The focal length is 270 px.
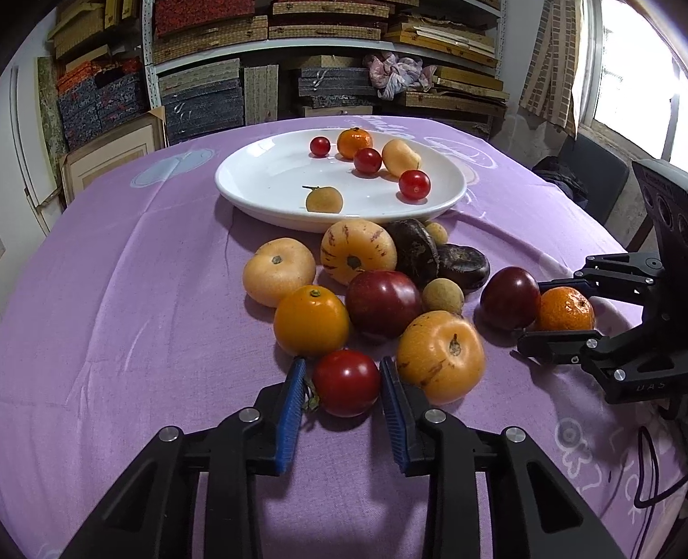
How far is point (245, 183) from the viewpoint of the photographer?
263mm

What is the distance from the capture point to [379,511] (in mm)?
87

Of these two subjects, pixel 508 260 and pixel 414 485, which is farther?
pixel 508 260

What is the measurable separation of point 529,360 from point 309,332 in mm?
141

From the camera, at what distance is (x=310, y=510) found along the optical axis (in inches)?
3.40

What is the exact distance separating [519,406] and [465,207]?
221mm

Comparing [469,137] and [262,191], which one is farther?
[469,137]

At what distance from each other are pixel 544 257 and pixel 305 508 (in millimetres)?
261

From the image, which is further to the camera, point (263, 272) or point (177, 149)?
point (177, 149)

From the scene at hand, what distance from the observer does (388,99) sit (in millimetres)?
1126

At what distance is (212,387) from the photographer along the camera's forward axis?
0.416 feet

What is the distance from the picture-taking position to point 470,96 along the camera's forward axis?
1163mm

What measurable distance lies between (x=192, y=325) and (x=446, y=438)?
157 millimetres

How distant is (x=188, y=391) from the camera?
0.123 metres

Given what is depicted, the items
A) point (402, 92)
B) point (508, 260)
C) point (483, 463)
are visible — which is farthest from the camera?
point (402, 92)

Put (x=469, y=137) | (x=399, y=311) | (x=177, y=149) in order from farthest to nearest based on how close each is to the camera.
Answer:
1. (x=469, y=137)
2. (x=177, y=149)
3. (x=399, y=311)

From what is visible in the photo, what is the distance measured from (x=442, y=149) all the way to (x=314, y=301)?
1.477 ft

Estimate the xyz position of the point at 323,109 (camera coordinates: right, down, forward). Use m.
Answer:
(-0.100, -0.837, 1.152)

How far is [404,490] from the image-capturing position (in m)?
0.094

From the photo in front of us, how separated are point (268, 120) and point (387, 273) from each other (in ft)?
4.435

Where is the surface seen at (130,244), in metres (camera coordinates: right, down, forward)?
(-0.221, -0.040, 0.218)

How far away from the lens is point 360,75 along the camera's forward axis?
1.088m

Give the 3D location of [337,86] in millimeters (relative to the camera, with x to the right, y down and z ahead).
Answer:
(-31, -955, 1098)
